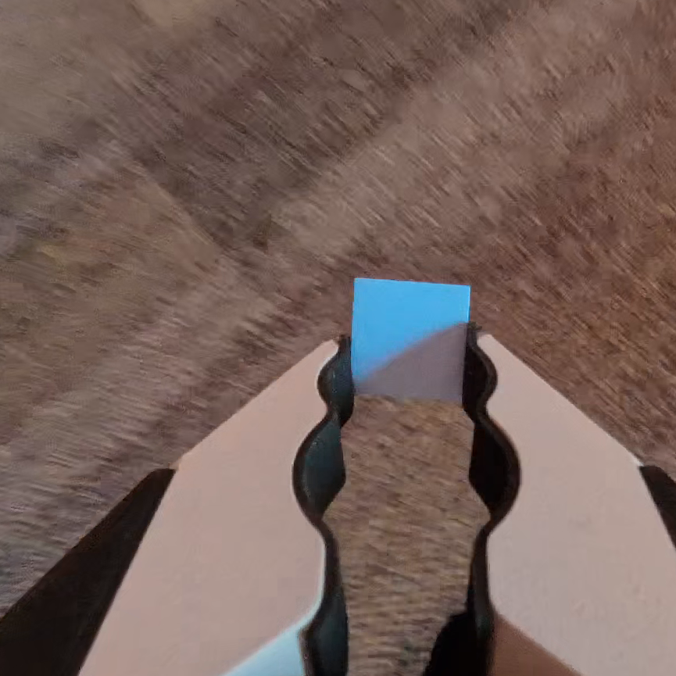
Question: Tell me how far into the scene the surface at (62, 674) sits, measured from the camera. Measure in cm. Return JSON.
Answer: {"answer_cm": 6.5}

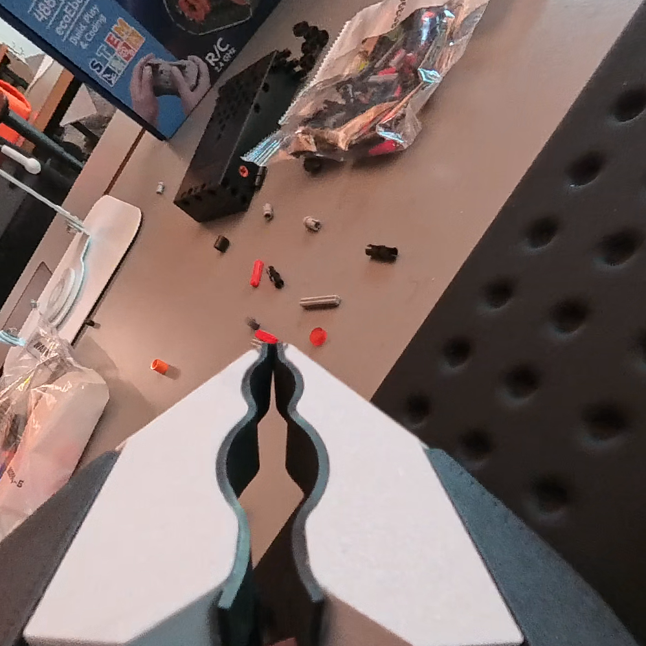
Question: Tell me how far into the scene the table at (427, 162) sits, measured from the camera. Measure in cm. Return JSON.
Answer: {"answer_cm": 25.4}

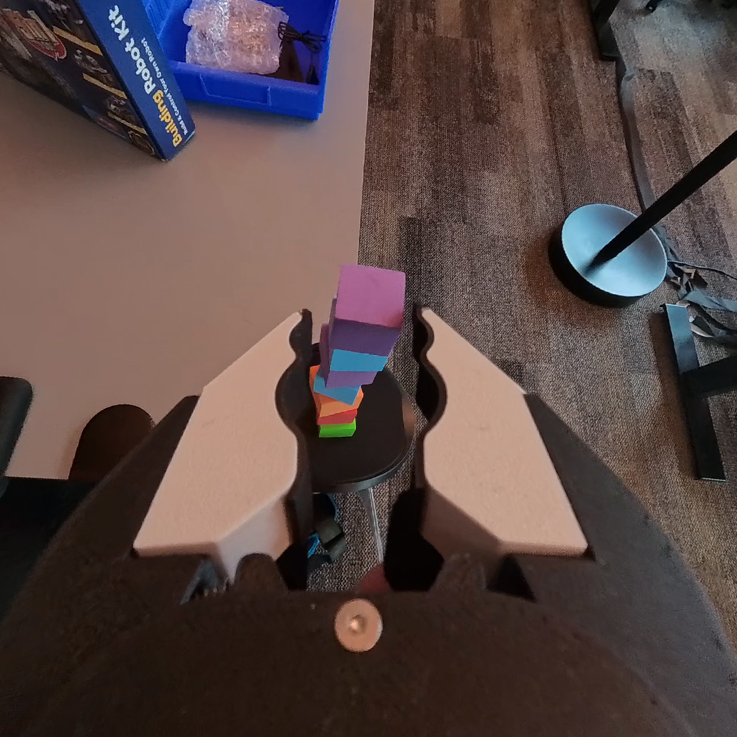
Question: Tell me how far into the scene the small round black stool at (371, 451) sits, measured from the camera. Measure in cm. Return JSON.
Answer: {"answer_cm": 29.4}

